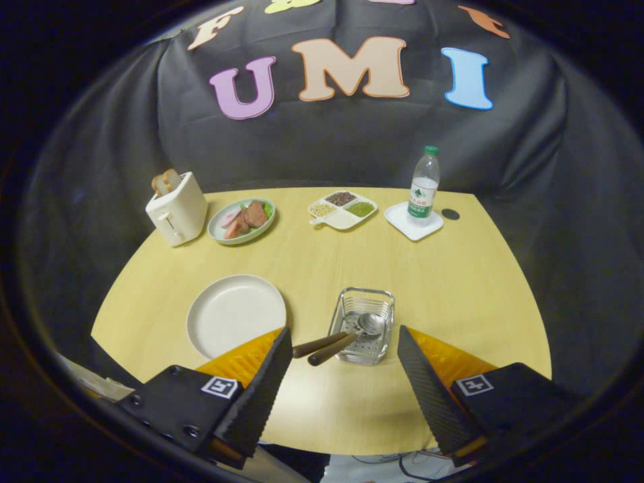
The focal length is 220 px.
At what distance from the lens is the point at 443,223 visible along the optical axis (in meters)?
0.508

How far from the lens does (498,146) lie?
0.495m

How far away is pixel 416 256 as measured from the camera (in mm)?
450

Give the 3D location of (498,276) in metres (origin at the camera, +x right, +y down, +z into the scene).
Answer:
(0.386, 0.085, 0.366)

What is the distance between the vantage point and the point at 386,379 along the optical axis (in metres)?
0.261

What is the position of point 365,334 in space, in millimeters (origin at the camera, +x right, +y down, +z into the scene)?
(68, 172, 321)

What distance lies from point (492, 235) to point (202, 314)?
72.8 centimetres

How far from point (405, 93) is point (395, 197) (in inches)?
16.06

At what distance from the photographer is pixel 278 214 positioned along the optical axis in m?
0.657

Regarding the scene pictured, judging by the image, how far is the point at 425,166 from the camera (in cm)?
41.2

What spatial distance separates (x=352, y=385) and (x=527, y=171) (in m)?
0.906

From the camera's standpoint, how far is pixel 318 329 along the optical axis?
355 mm

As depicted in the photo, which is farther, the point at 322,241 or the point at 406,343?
the point at 322,241

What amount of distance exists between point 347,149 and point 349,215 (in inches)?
12.15

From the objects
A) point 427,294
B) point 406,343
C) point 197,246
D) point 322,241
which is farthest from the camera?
point 197,246

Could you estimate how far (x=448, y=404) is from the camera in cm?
4.8

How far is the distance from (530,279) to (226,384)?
1006 mm

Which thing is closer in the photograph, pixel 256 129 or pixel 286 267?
pixel 286 267

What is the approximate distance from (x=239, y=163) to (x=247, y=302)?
69.8 cm

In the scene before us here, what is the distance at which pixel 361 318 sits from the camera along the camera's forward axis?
332mm

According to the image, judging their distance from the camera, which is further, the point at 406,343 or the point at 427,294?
the point at 427,294

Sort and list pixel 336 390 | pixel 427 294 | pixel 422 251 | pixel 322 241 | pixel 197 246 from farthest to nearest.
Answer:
pixel 197 246 → pixel 322 241 → pixel 422 251 → pixel 427 294 → pixel 336 390

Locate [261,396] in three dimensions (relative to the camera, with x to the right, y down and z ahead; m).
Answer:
(-0.031, 0.078, 0.072)
